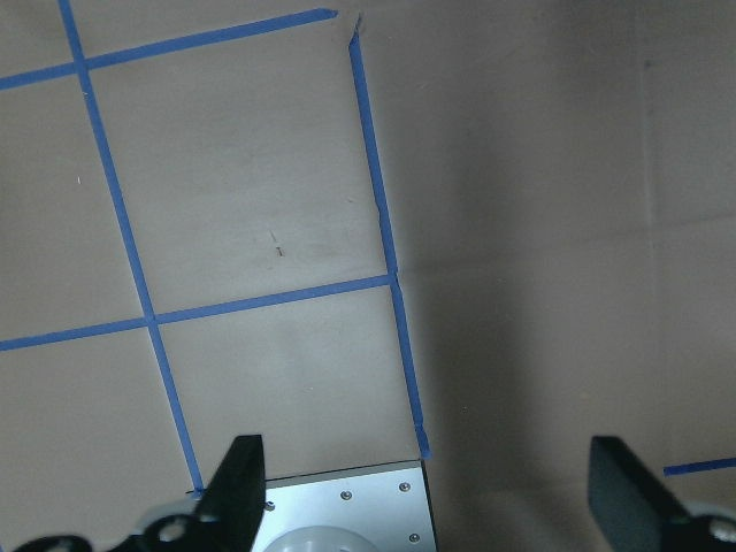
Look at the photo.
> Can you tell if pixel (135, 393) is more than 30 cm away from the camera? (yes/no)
yes
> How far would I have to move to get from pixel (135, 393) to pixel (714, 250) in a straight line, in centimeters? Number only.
57.0
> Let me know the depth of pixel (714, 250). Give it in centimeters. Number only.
48.7
